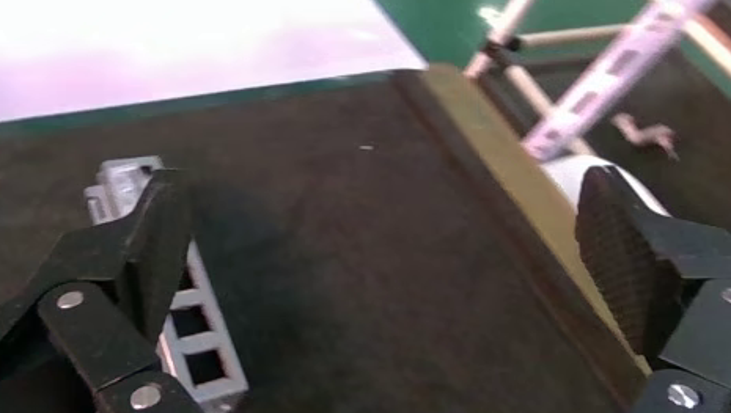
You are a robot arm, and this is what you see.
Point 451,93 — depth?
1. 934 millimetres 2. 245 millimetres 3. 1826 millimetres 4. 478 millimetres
4
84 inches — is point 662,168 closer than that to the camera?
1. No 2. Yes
2
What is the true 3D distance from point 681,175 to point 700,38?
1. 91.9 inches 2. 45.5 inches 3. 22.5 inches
3
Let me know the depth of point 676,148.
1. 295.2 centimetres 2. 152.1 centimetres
2
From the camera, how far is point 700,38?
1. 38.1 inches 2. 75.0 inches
1
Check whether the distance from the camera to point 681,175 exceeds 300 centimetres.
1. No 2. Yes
1
